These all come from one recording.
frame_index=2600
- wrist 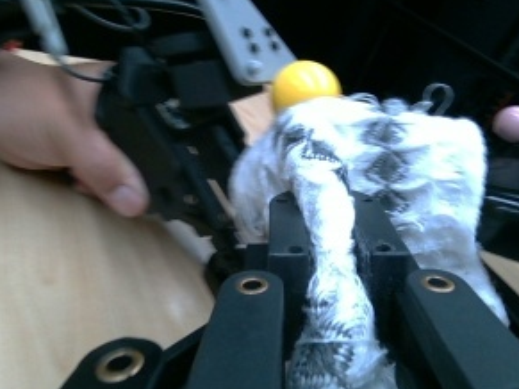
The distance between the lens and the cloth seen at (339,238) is 8.4 cm.
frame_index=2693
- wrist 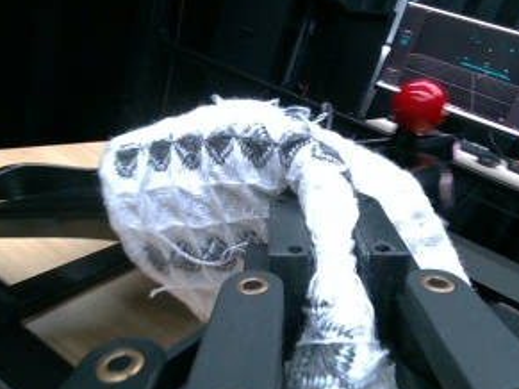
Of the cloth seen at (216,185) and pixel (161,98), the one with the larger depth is pixel (161,98).
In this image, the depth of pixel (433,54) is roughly 146.1 cm.
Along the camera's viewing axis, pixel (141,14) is 138.9 cm out.
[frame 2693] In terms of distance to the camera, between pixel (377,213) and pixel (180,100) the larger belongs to pixel (180,100).
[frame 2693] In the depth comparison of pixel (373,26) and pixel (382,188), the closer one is pixel (382,188).
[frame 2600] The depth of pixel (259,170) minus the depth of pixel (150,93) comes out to -6.0 cm.
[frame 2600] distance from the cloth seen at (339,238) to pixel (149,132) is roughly 12.2 cm
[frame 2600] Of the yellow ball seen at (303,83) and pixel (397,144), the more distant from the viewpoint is the yellow ball seen at (303,83).
